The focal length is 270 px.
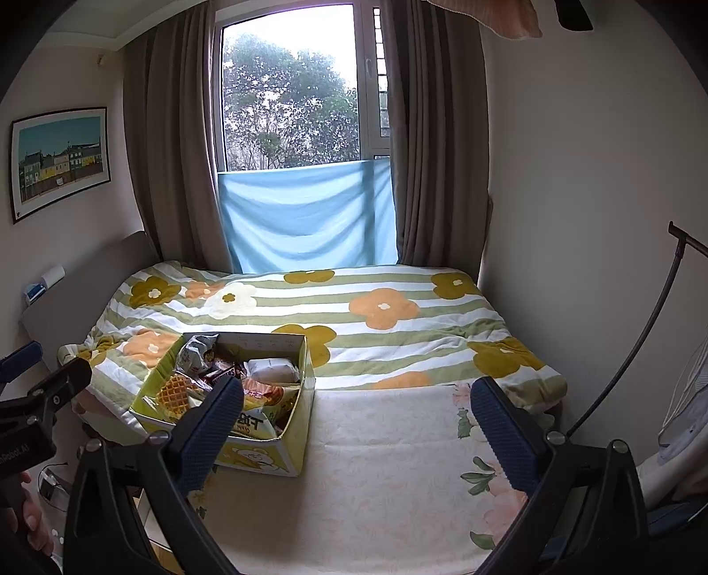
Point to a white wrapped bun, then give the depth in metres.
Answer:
(271, 369), 0.456 metres

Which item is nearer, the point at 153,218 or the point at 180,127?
the point at 180,127

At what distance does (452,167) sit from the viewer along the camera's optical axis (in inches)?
47.85

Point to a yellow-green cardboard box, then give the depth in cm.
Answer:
(292, 425), 35.0 cm

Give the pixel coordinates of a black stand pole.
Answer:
[637, 345]

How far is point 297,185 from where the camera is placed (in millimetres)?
1435

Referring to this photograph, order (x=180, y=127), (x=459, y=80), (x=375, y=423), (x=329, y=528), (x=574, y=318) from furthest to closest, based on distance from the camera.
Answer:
(x=180, y=127)
(x=459, y=80)
(x=574, y=318)
(x=375, y=423)
(x=329, y=528)

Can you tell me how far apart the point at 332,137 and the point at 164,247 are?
119.9 centimetres

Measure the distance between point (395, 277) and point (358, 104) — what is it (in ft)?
3.18

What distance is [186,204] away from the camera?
1312mm

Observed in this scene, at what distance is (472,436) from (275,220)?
1.50 m

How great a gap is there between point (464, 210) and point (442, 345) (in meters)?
0.82

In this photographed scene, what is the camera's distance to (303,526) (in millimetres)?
298

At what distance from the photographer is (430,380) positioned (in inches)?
28.04

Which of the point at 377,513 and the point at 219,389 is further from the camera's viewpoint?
the point at 377,513

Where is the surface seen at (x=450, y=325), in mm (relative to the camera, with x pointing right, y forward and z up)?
(371, 994, -92)

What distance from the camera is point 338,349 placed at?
921 mm

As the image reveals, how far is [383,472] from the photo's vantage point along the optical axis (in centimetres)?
37.8

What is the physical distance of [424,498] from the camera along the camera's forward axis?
0.33 m

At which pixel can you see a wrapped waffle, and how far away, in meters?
(173,395), 0.371 meters

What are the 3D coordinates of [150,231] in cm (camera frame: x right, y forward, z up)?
(-124.5, 127.3, 42.7)
